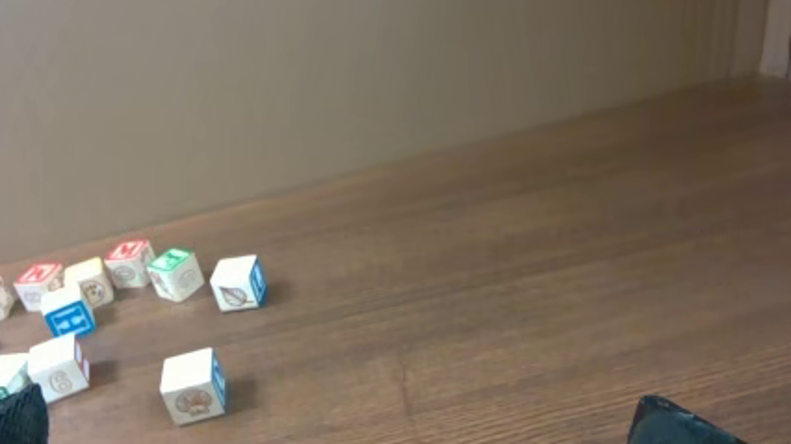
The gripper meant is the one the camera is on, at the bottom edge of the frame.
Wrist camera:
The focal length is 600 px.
Is the blue-lettered cube at (238, 277) less than 28 in from the gripper's fingertips? Write 1 for yes and 0 for no.
1
how far r the fingers from the pale cream cube at (56, 368)
14.2 in.
